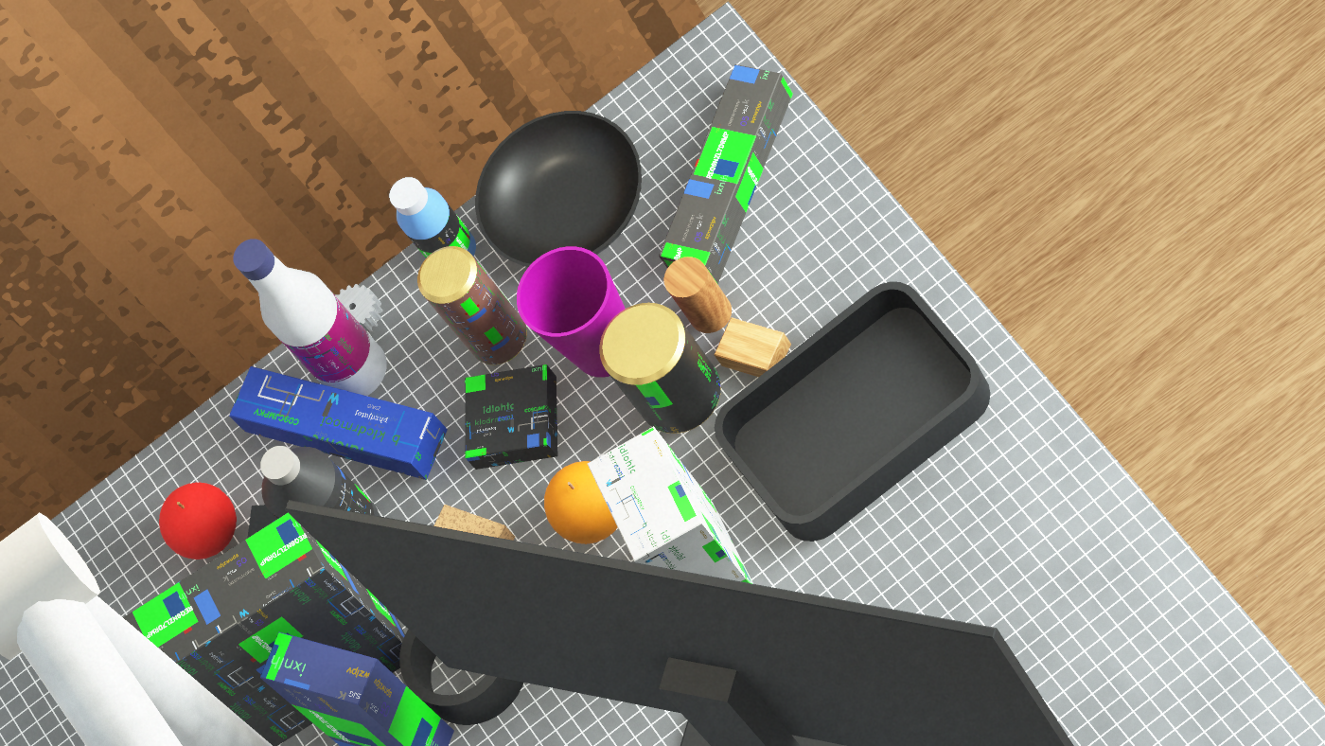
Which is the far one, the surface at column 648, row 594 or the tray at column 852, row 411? The tray at column 852, row 411.
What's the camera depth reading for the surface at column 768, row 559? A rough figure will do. Around 3.1 m.
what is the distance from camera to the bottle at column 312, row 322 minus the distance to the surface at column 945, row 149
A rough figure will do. Around -0.9 m.
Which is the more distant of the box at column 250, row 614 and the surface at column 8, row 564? The box at column 250, row 614.
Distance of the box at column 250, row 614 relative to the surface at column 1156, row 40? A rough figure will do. Around 1.5 m.
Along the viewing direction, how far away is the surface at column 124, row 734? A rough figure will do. Around 2.5 m.
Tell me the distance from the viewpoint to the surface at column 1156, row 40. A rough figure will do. Around 4.1 m.
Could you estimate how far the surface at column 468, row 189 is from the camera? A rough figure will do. Around 3.9 m.
